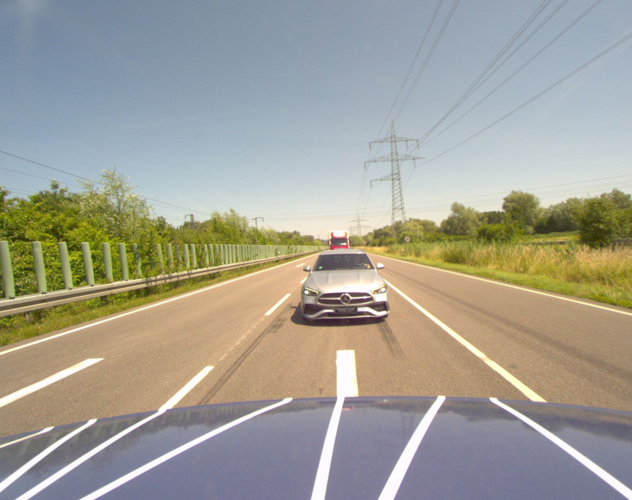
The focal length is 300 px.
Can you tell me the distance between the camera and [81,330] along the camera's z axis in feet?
23.6

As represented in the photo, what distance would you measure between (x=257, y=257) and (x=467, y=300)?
19205 millimetres

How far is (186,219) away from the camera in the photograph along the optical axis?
62.2 meters

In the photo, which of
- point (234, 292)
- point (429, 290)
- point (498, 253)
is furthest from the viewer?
point (498, 253)

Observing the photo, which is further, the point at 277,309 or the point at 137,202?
the point at 137,202

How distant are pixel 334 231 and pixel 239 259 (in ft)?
65.7

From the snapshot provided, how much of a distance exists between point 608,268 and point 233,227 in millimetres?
29233

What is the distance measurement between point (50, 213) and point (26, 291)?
153 inches

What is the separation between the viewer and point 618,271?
332 inches

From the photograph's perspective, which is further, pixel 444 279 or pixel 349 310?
pixel 444 279

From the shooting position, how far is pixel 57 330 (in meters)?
7.11

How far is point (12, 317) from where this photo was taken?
6.57 meters

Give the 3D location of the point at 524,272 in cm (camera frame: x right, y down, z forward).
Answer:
(921, 101, 1233)

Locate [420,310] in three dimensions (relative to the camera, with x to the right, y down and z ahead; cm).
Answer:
(264, 150, 721)

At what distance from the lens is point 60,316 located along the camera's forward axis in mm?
8230

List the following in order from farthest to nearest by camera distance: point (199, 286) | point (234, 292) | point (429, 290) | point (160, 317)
point (199, 286) → point (234, 292) → point (429, 290) → point (160, 317)

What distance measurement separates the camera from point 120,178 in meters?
14.4

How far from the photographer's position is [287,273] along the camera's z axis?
19.6 meters

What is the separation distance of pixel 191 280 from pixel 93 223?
14.4 ft

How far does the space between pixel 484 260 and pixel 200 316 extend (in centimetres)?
1518

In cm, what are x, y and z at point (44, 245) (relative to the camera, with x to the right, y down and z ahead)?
(-891, -14, 1071)

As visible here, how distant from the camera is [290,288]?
12344 millimetres

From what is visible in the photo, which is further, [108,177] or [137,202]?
[137,202]
